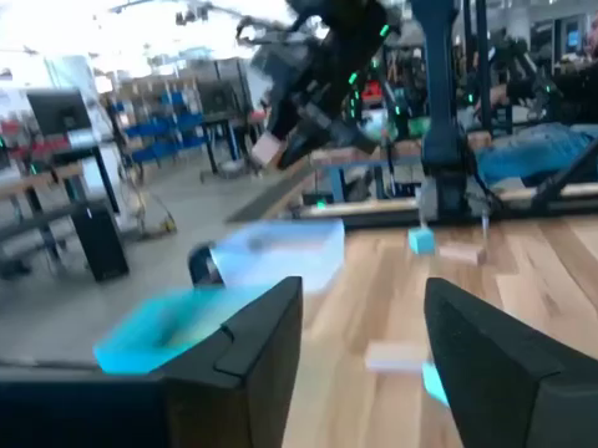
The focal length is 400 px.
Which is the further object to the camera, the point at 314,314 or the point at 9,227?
the point at 9,227

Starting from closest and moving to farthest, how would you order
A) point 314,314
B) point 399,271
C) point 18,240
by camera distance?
point 314,314, point 399,271, point 18,240

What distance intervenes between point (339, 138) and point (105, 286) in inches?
121.49

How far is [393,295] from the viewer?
523 mm

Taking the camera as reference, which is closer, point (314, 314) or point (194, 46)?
point (314, 314)

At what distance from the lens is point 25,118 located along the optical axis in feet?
12.201

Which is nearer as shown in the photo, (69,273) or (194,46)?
(69,273)

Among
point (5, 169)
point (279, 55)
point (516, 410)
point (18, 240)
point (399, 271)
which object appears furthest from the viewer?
point (18, 240)

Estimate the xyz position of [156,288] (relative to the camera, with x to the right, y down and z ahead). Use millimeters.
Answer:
(-1001, 455, 2944)

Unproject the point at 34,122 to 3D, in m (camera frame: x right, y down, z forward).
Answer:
(-2.145, -0.827, 3.467)

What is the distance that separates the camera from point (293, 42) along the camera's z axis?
0.474m

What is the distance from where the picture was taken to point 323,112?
481mm

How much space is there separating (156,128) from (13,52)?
1315 millimetres

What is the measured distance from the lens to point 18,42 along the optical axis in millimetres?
3669

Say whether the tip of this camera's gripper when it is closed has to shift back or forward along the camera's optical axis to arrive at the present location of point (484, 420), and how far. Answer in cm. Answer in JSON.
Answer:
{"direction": "back", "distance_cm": 3.5}

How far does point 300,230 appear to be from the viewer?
27.68 inches

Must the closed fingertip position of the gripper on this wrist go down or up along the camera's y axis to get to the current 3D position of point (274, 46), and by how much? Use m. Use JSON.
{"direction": "up", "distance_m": 0.230}

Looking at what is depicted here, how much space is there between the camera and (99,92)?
4123 millimetres

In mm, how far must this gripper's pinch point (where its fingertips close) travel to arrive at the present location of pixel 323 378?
320

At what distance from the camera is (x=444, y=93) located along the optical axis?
62.7 centimetres

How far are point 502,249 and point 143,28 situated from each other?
14.951 feet

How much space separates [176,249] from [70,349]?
1.446 m

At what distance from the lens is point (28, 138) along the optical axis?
344.7 cm

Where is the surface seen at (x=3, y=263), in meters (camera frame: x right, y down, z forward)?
(-2.564, 0.343, 3.717)

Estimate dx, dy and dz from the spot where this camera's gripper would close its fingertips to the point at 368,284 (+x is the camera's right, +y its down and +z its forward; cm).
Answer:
(7.9, 6.6, 46.0)

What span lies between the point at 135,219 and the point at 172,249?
1031 mm

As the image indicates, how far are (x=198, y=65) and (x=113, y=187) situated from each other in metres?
1.619
